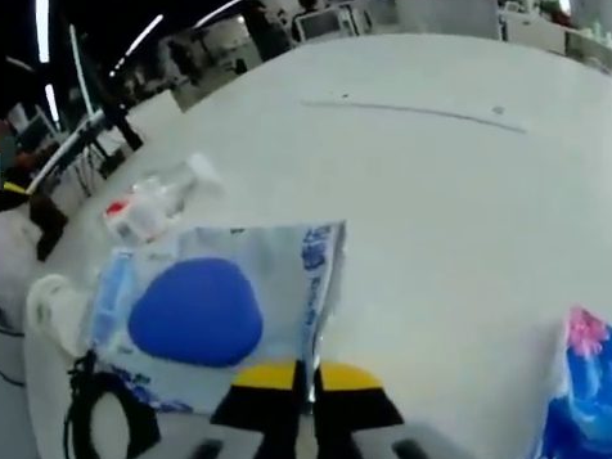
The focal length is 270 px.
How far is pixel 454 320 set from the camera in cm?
11.3

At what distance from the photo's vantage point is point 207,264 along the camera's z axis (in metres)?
0.177

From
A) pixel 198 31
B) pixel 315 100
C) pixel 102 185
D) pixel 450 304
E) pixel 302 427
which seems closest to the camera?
pixel 302 427

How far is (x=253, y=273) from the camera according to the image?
0.527 ft

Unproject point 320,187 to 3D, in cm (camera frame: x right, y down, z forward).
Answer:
(1.2, -3.4, 21.4)

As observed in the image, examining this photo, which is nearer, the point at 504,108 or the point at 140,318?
the point at 140,318

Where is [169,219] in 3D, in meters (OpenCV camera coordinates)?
(-0.134, -0.011, 0.240)

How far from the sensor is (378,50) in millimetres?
506

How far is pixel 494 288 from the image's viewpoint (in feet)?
0.376

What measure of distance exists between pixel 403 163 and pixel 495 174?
0.077 metres

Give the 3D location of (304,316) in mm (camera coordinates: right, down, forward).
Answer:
(-1, 43, 128)

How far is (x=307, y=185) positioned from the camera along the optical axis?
220mm

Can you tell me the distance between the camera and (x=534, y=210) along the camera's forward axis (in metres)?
0.134

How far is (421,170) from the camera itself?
192 millimetres

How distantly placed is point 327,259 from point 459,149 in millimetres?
158

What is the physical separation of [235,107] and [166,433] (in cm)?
51.2

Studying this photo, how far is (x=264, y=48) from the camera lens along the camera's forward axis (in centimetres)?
296.8

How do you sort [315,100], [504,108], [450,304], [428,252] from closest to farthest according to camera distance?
[450,304] < [428,252] < [504,108] < [315,100]

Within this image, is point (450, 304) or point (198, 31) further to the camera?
point (198, 31)

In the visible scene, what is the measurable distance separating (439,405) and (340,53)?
28.20 inches

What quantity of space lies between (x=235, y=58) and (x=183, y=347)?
4.822m

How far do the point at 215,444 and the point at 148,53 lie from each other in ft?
19.206

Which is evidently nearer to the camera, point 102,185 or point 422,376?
point 422,376
